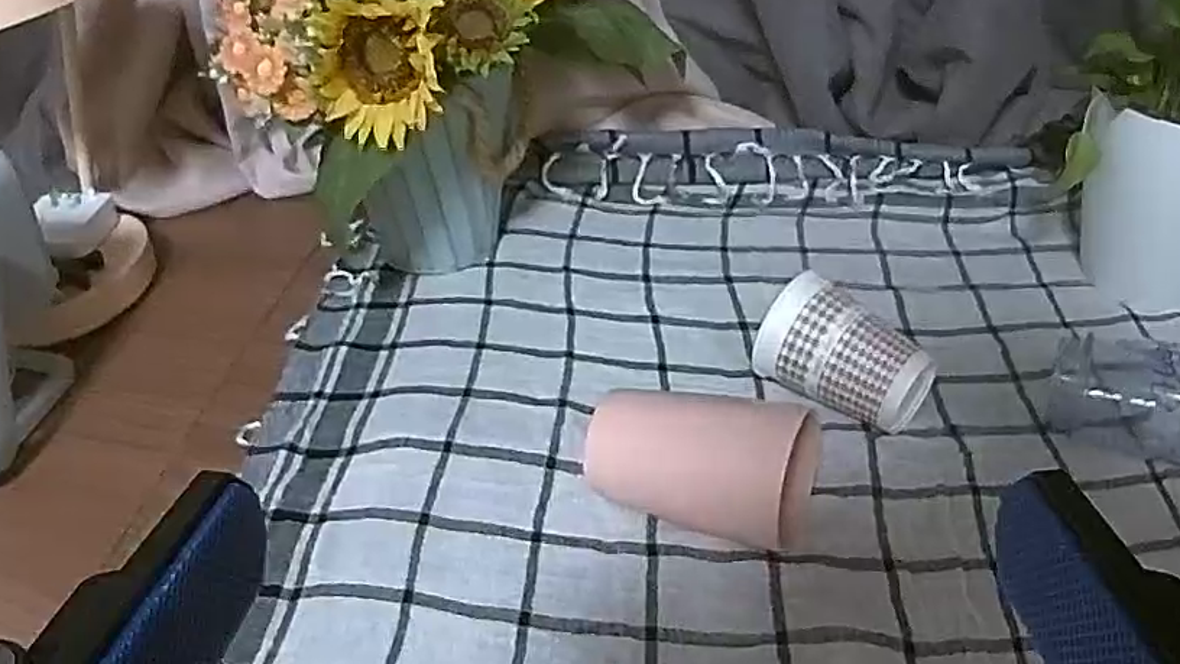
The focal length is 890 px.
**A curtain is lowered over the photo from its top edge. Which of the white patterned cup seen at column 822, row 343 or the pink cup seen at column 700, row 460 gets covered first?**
the white patterned cup

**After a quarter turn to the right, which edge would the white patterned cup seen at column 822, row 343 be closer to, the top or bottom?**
bottom

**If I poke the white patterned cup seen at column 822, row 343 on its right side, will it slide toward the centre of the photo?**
yes

